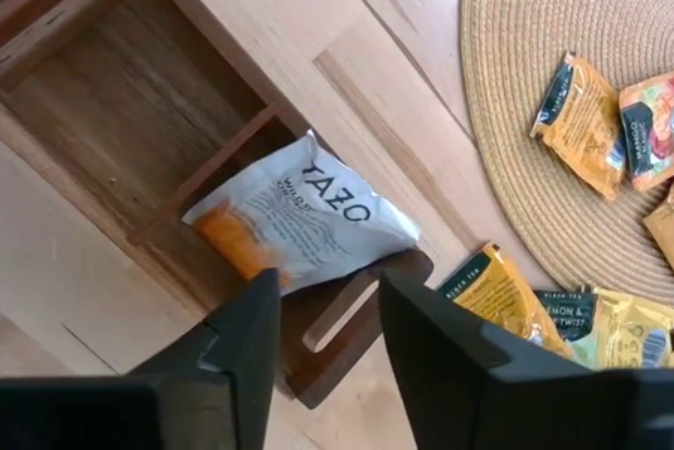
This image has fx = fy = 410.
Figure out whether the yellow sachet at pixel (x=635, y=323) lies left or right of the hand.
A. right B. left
A
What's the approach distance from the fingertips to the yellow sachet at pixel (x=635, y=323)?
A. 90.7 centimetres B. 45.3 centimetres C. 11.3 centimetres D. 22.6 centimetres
C
